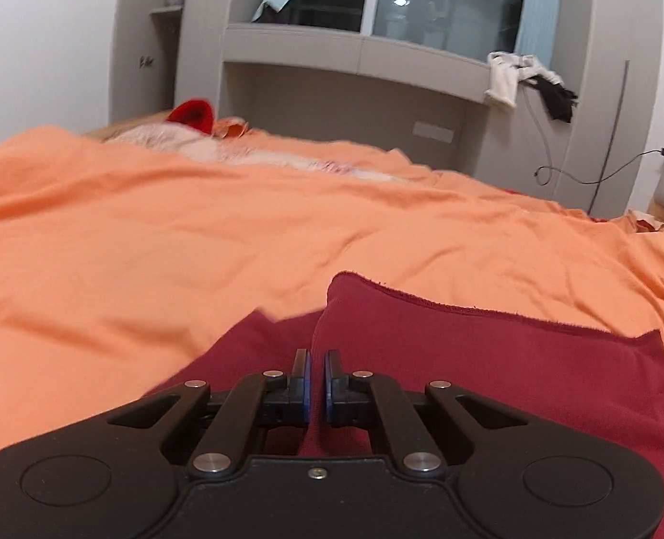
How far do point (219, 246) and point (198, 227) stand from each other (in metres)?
0.05

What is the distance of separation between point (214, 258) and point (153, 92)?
2.11 meters

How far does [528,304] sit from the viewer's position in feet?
1.21

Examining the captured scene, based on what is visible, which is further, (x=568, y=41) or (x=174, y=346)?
(x=568, y=41)

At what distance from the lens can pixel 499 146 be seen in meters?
1.60

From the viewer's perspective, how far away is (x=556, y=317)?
35.4 cm

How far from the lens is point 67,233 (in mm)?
315

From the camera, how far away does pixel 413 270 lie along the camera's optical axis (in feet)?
1.28

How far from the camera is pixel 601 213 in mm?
1610

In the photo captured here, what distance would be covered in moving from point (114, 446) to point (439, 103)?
2.31 metres

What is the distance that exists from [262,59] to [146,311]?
1755 mm

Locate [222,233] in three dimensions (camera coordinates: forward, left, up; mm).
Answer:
(390, 122, 41)

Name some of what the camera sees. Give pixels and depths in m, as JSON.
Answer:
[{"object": "dark red garment", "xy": [480, 355], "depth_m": 0.229}]

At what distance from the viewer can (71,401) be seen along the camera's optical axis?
14.9 cm

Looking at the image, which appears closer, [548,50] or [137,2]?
[137,2]

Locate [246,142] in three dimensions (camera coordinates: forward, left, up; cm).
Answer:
(113.6, 28.6, 42.9)

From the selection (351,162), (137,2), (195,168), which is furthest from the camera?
(137,2)

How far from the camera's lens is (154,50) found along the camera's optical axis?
1.69m
